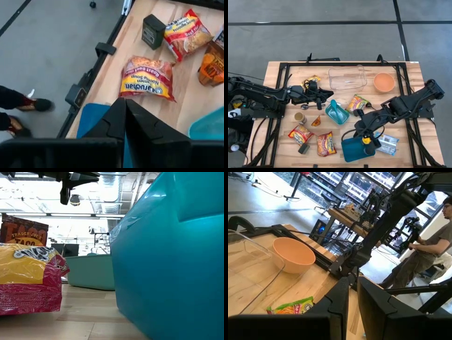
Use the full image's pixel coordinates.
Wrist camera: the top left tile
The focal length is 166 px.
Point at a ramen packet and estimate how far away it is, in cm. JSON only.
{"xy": [146, 78], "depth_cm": 38.5}
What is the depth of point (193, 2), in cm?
52.4
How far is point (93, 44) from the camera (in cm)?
153.1
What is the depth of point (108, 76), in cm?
45.7
